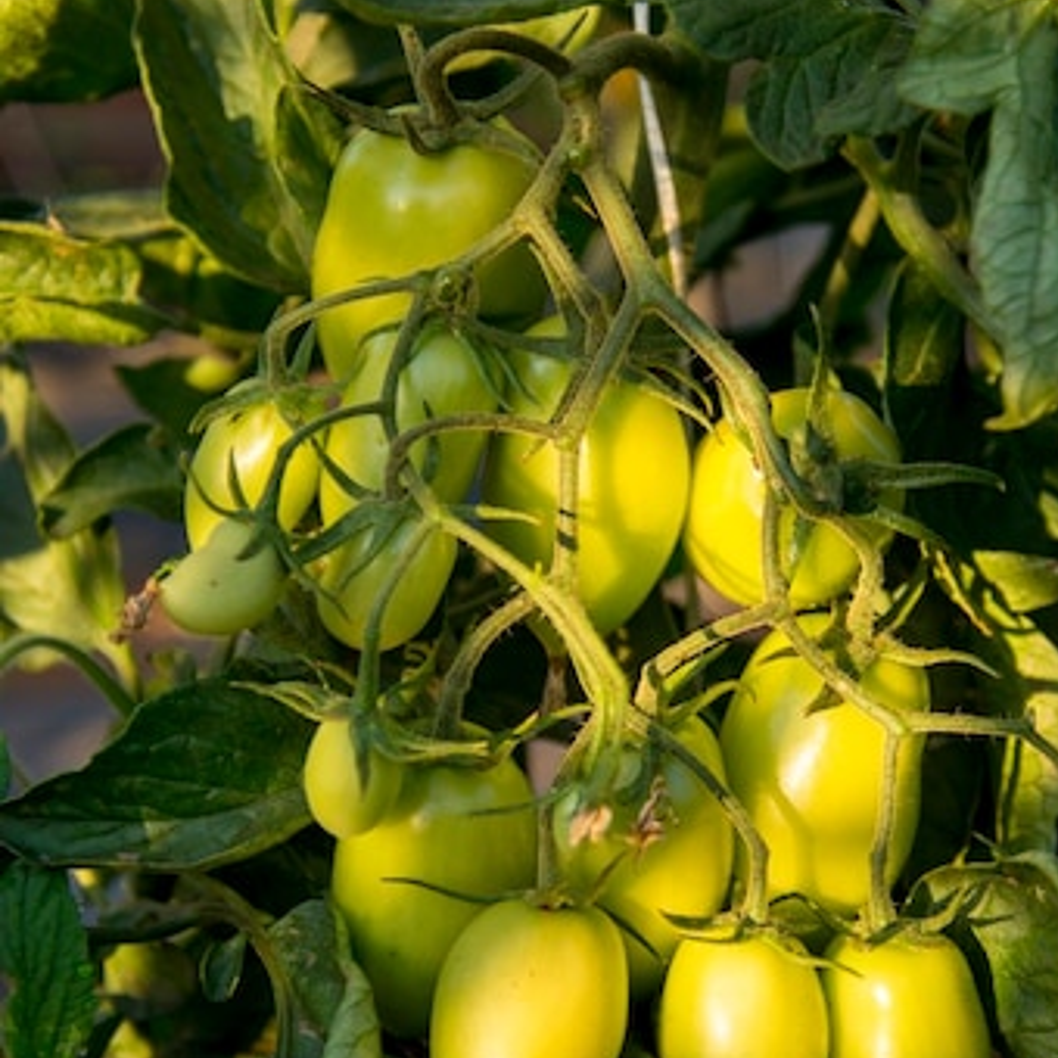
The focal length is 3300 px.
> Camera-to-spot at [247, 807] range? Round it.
29 inches
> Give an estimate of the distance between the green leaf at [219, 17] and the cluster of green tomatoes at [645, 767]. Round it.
9 inches
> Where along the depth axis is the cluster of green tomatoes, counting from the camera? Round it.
26 inches
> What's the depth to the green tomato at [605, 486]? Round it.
27 inches
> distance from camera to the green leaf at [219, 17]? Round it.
31 inches
